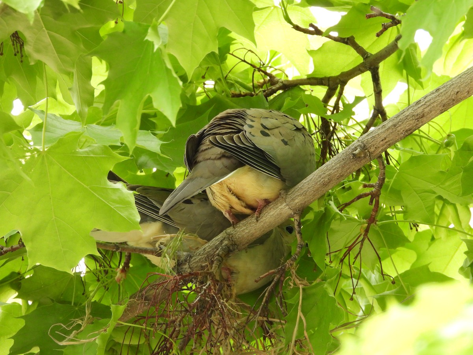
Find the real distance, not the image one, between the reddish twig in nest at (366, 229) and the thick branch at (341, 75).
about 7.9 inches

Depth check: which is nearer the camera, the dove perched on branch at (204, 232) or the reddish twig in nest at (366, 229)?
the reddish twig in nest

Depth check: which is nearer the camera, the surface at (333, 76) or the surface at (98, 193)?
the surface at (98, 193)

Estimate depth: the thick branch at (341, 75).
about 29.7 inches

